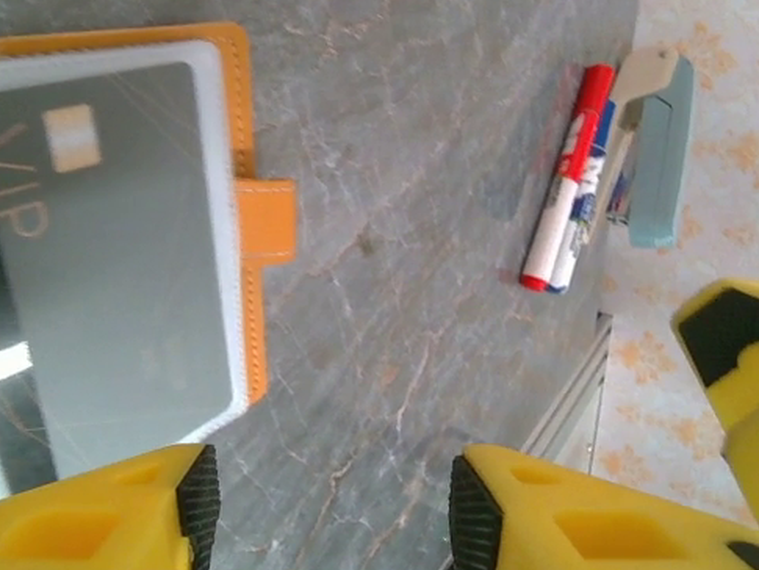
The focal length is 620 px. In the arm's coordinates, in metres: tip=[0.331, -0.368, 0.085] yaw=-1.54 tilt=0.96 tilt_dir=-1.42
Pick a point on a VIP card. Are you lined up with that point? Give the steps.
VIP card: at (69, 281)
Going straight down, the gripper lands at: (104, 361)
Offset right in the picture: about -0.004 m
Offset up in the picture: about 0.020 m
Picture right, in the arm's axes = (cos(yaw), sin(yaw)) = (cos(-1.54), sin(-1.54)) = (0.031, -1.000)
Picture up, in the arm's axes = (-sin(yaw), cos(yaw)) = (1.000, 0.031)
Move = offset right * picture right + offset up * picture up = -0.004 * (0.031, -1.000) + 0.020 * (1.000, 0.031) = (0.020, 0.005) m
New position = tip + move = (0.331, -0.368) + (0.020, 0.005) = (0.351, -0.363) m
Distance to move = sqrt(0.020^2 + 0.005^2) = 0.021 m
Lined up (within 0.02 m)? 0.021 >= 0.02, so no
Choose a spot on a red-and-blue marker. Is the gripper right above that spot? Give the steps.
Red-and-blue marker: at (568, 199)
Going straight down, the gripper lands at: (104, 361)
Offset right in the picture: about 0.303 m
Offset up in the picture: about -0.037 m, after correcting for the viewing angle (in raw pixels, the point is above the landing spot)
Picture right, in the arm's axes = (cos(yaw), sin(yaw)) = (cos(-1.54), sin(-1.54)) = (0.031, -1.000)
Picture up, in the arm's axes = (-sin(yaw), cos(yaw)) = (1.000, 0.031)
Move = offset right * picture right + offset up * picture up = 0.303 * (0.031, -1.000) + (-0.037) * (1.000, 0.031) = (-0.028, -0.304) m
New position = tip + move = (0.331, -0.368) + (-0.028, -0.304) = (0.303, -0.672) m
Distance to move = sqrt((-0.028)^2 + (-0.304)^2) = 0.305 m
Lined up (within 0.02 m)? 0.305 >= 0.02, so no
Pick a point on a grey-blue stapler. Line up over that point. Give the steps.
Grey-blue stapler: at (654, 149)
Going straight down, the gripper lands at: (104, 361)
Offset right in the picture: about 0.387 m
Offset up in the picture: about -0.019 m, after correcting for the viewing angle (in raw pixels, the point is above the landing spot)
Picture right, in the arm's axes = (cos(yaw), sin(yaw)) = (cos(-1.54), sin(-1.54)) = (0.031, -1.000)
Picture up, in the arm's axes = (-sin(yaw), cos(yaw)) = (1.000, 0.031)
Move = offset right * picture right + offset up * picture up = 0.387 * (0.031, -1.000) + (-0.019) * (1.000, 0.031) = (-0.007, -0.388) m
New position = tip + move = (0.331, -0.368) + (-0.007, -0.388) = (0.324, -0.756) m
Distance to move = sqrt((-0.007)^2 + (-0.388)^2) = 0.388 m
Lined up already (within 0.02 m)? 0.388 >= 0.02, so no
